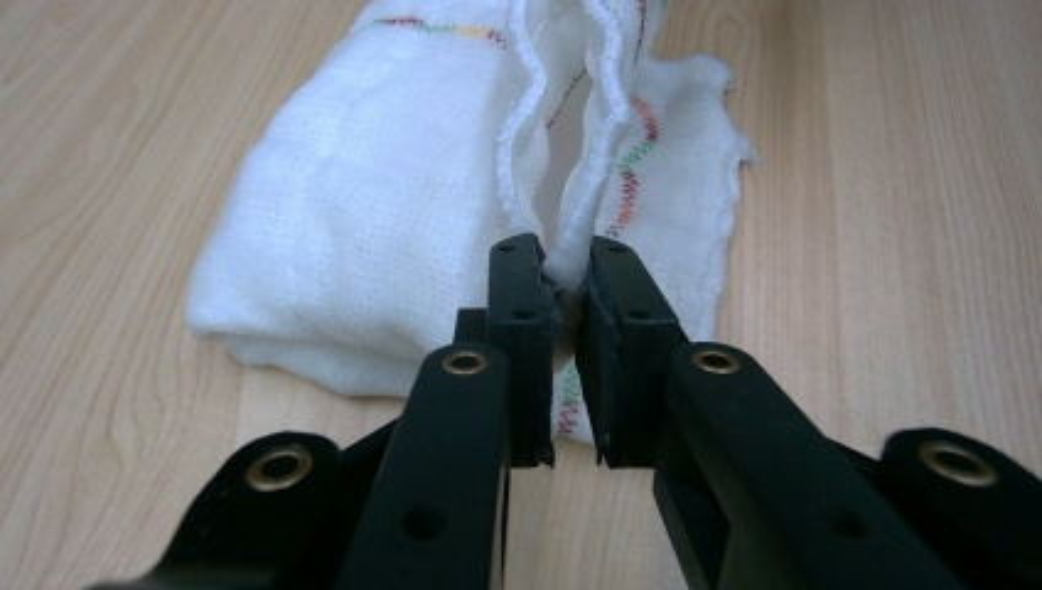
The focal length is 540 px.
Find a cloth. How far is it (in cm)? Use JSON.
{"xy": [443, 178], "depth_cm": 14.3}
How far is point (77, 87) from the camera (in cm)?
22.6
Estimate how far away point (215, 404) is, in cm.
15.5
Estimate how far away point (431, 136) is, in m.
0.148
